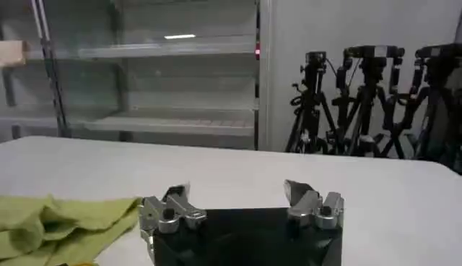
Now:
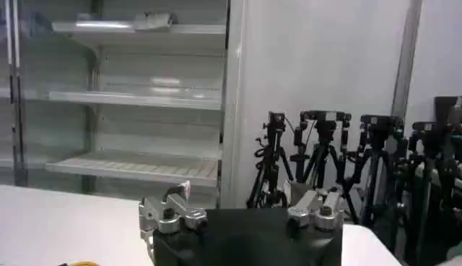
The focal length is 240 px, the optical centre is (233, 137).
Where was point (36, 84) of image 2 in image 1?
[64, 42]
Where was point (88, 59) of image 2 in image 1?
[110, 15]
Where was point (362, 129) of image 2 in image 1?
[417, 66]
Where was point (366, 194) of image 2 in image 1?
[420, 139]
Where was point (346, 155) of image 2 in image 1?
[396, 97]
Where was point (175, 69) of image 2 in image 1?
[200, 16]
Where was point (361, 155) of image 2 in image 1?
[414, 97]
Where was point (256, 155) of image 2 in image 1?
[292, 103]
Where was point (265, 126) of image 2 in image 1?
[302, 69]
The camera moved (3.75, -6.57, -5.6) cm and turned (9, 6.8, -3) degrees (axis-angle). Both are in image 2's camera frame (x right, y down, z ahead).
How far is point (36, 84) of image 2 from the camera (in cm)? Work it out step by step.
In image 1: (64, 42)
Lens distortion: small
With the camera's turn undone = (64, 42) rotated by (-9, -6.8, 3) degrees = (33, 67)
Shift in y = 67 - 84 = -17 px
Pixels from centre = 67 - 137 = -70 px
Depth = (focal length × move down - pixels from centre × move ahead) / shift = (240 × (-6.57) - (-70) × (-5.6)) / (-17) = (-1576.8 - 392) / (-17) = -1968.8 / (-17) = 115.8 cm
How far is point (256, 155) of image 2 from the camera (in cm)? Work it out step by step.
In image 1: (292, 103)
Lens distortion: small
With the camera's turn undone = (292, 103) rotated by (-9, -6.8, 3) degrees = (263, 144)
Shift in y = 144 - 155 = -11 px
Pixels from centre = 144 - 137 = 7 px
Depth = (focal length × move down - pixels from centre × move ahead) / shift = (240 × (-6.57) - 7 × (-5.6)) / (-11) = (-1576.8 - (-39.2)) / (-11) = -1537.6 / (-11) = 139.8 cm
